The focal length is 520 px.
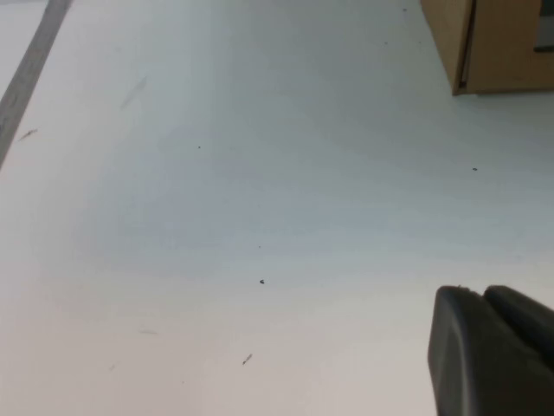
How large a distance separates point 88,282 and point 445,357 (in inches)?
9.68

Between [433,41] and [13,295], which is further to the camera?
[433,41]

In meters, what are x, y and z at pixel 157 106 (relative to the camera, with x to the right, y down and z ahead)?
(-0.100, -0.095, 0.460)

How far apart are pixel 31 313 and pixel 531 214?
294 millimetres

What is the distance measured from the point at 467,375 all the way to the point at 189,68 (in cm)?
47.5

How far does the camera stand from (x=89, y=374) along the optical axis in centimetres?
26.0

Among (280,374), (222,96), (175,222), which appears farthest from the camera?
(222,96)

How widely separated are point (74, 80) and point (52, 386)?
34.7 centimetres

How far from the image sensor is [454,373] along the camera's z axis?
9.9cm

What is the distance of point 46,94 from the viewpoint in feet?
1.62

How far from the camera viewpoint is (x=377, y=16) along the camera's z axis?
56.5 cm

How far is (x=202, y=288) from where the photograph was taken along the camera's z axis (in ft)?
0.97

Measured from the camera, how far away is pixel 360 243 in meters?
0.31

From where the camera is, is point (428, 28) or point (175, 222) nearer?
point (175, 222)

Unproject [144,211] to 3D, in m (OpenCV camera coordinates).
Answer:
(-0.085, -0.003, 0.352)

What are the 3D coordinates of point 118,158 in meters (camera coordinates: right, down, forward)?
(-0.118, -0.044, 0.403)

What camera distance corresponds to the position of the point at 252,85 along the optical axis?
0.47 metres

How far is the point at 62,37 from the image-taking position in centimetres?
60.0

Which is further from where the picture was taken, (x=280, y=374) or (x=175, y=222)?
(x=175, y=222)

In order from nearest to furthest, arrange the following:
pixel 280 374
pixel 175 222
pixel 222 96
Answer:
pixel 280 374 → pixel 175 222 → pixel 222 96

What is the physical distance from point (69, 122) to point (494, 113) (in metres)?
0.34

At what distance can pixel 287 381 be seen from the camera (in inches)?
9.70

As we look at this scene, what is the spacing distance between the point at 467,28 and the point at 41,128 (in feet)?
1.15
